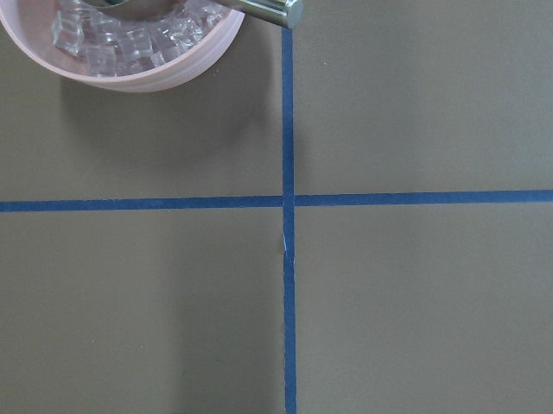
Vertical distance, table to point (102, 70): 5 centimetres.
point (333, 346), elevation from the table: 0 centimetres.
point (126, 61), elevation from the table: 5 centimetres.
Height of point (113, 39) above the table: 5 centimetres.
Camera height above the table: 35 centimetres.
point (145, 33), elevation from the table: 5 centimetres.
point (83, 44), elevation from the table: 5 centimetres.
